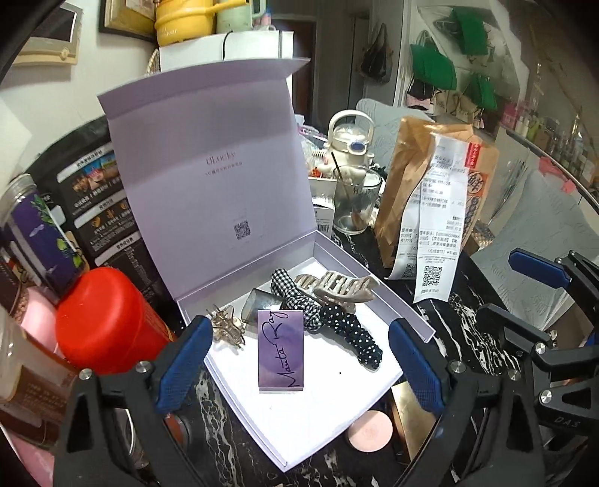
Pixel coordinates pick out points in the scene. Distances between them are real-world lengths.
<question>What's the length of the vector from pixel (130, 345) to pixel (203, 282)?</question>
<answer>I get 0.134 m.</answer>
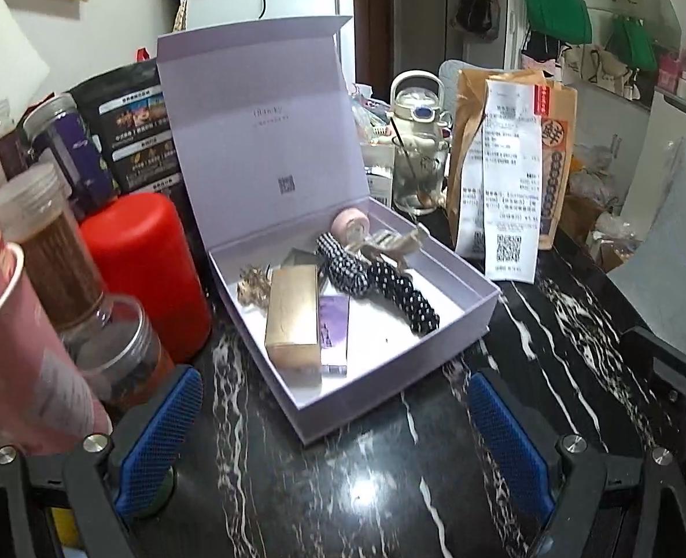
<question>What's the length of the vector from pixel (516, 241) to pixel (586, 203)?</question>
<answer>I get 1.661 m.</answer>
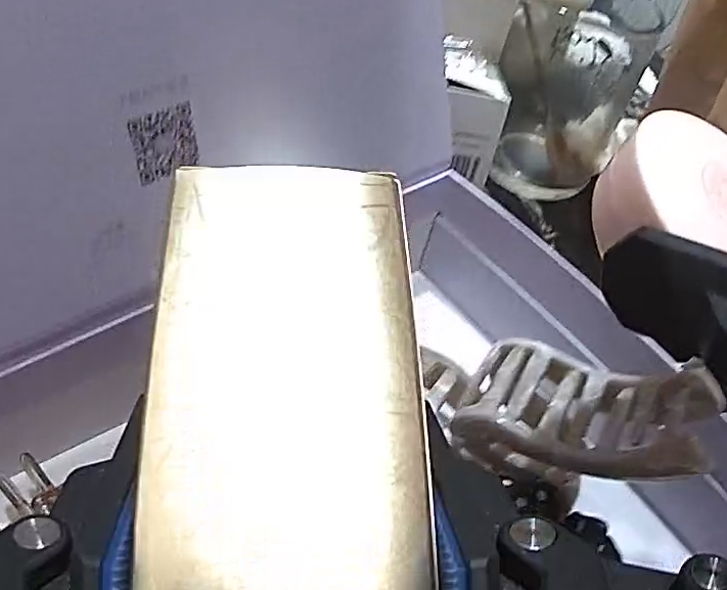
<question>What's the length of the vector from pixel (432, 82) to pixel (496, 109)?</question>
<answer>I get 0.060 m.</answer>
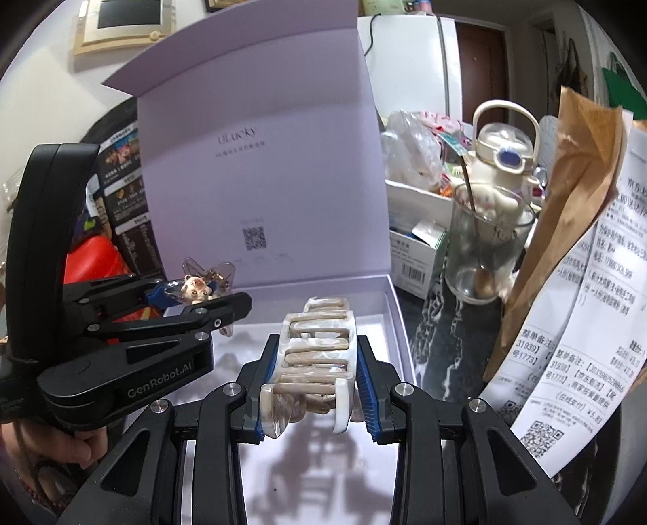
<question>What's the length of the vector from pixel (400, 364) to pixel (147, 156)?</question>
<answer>I get 0.294 m.</answer>
